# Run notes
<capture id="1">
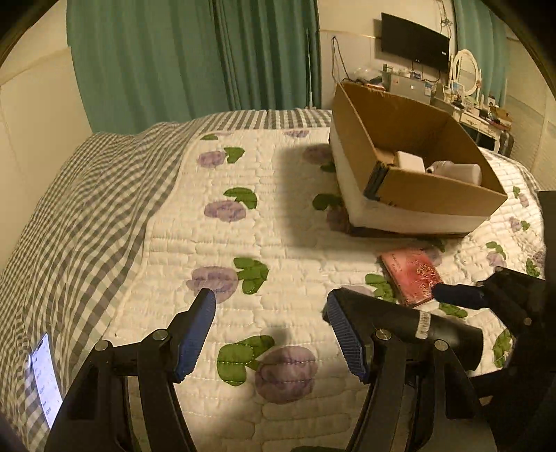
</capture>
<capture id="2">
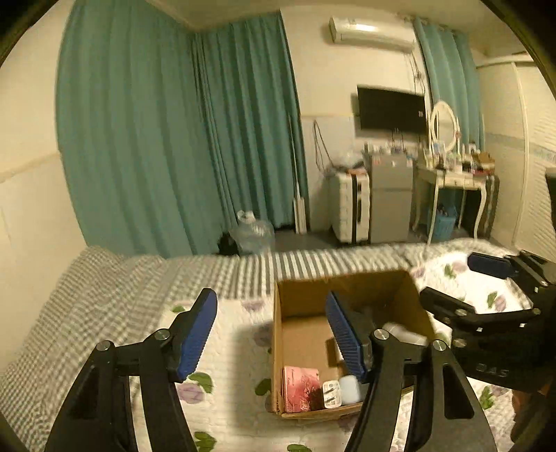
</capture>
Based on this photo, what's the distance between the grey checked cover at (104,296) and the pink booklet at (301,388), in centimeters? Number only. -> 51.1
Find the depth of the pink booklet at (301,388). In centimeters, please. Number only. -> 21.8
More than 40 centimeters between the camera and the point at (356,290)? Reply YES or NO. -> NO
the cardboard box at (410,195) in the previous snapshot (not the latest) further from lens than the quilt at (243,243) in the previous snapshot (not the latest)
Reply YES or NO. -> NO
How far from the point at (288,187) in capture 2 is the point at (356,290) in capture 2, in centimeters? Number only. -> 187.8
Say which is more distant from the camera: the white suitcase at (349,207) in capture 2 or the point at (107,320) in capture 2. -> white suitcase at (349,207) in capture 2
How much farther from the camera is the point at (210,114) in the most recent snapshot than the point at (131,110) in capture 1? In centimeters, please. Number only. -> 101.6
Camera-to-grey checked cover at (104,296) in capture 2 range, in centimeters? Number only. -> 41.8
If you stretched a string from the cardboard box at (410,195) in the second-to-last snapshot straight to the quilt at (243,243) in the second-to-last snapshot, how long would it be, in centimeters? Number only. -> 16.3
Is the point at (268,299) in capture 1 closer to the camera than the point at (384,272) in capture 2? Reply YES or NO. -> YES
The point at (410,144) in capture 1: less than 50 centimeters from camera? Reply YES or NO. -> YES
